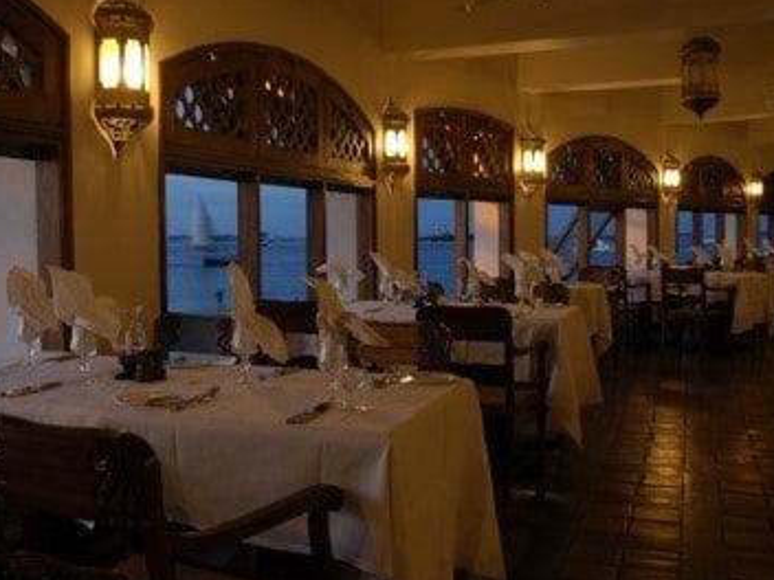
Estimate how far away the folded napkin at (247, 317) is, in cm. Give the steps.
Edges: (227, 266), (286, 362)
Real span ≈ 37.1 cm
Span in the image = √((286 − 227)² + (362 − 266)²) = 113 px
Focal length ≈ 880 px
Depth = focal length × real span ÷ span in the image = 880 × 37.1 ÷ 113 = 288.9 cm
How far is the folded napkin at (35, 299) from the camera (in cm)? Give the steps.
Edges: (15, 265), (41, 331)
Real span ≈ 26.1 cm
Span in the image = √((41 − 15)² + (331 − 265)²) = 71 px
Depth = focal length × real span ÷ span in the image = 880 × 26.1 ÷ 71 = 323.5 cm
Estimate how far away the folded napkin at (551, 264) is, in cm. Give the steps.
Edges: (546, 247), (556, 282)
Real span ≈ 32.4 cm
Span in the image = √((556 − 546)² + (282 − 247)²) = 36 px
Depth = focal length × real span ÷ span in the image = 880 × 32.4 ÷ 36 = 792.0 cm
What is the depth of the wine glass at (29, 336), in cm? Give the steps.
Edges: (30, 318), (30, 364)
Real span ≈ 16.9 cm
Span in the image = 364 − 318 = 46 px
Depth = focal length × real span ÷ span in the image = 880 × 16.9 ÷ 46 = 323.3 cm
